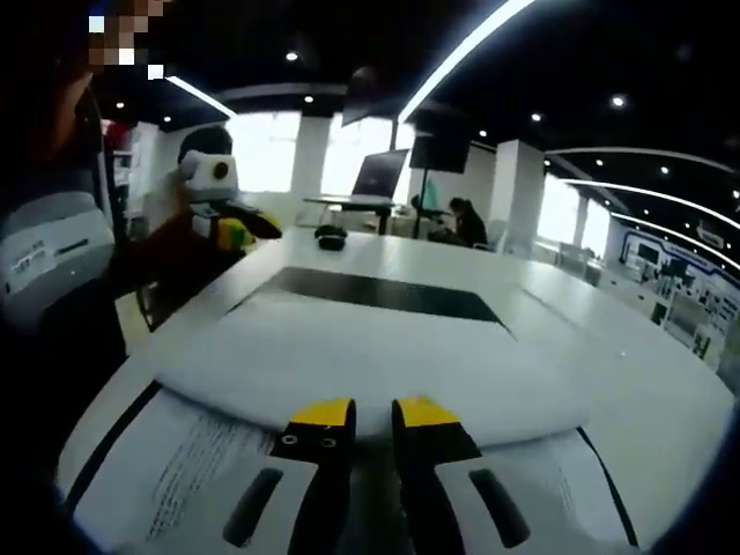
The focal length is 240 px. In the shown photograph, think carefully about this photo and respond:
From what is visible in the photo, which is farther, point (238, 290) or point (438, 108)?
point (438, 108)

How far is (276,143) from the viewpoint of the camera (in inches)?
152.37

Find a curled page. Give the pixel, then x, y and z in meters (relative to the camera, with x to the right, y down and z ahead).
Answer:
(383, 371), at (0.007, 0.065, 0.178)

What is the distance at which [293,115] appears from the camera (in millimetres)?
3682

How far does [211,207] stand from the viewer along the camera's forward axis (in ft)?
0.837

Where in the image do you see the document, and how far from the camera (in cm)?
(347, 359), 18.9 cm

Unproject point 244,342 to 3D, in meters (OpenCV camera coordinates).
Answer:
(-0.107, 0.048, 0.180)

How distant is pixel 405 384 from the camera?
16.7cm

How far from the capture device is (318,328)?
22.5 cm

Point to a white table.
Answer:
[648, 383]

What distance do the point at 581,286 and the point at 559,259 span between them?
7.452 feet

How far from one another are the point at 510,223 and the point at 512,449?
4.590 m

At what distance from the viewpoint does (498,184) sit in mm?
4020

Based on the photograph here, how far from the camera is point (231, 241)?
0.220 meters

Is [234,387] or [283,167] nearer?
[234,387]

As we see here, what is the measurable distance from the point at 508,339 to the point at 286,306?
253 mm

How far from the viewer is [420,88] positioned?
7.944ft

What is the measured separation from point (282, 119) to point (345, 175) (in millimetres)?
1748

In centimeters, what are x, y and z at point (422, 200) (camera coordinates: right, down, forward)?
(40.9, -70.9, 193.6)
